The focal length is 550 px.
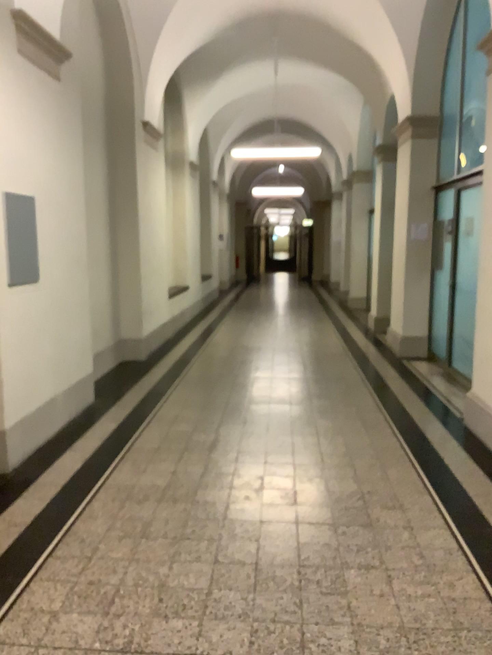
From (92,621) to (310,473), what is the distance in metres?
1.77

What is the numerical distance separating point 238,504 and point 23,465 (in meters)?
1.58

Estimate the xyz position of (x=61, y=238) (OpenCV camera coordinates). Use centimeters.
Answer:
(-147, -66, 443)

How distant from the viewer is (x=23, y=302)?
3.79 metres

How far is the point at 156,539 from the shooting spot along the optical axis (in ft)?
9.26

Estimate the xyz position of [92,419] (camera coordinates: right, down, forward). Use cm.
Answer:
(-129, 84, 466)

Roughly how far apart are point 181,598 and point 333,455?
183cm

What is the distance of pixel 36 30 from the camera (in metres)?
3.92

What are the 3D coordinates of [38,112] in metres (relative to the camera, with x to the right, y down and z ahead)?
(-1.49, -1.50, 3.99)

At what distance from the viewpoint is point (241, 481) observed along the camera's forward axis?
139 inches

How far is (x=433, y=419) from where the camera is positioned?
4668 millimetres

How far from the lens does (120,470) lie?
3662 millimetres

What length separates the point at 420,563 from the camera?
2.63m

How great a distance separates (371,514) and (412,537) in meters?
0.29

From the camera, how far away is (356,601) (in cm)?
235

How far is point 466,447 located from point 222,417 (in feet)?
6.36

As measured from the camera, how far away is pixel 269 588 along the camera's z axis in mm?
2443

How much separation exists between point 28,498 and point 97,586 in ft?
3.40

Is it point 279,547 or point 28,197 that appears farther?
point 28,197
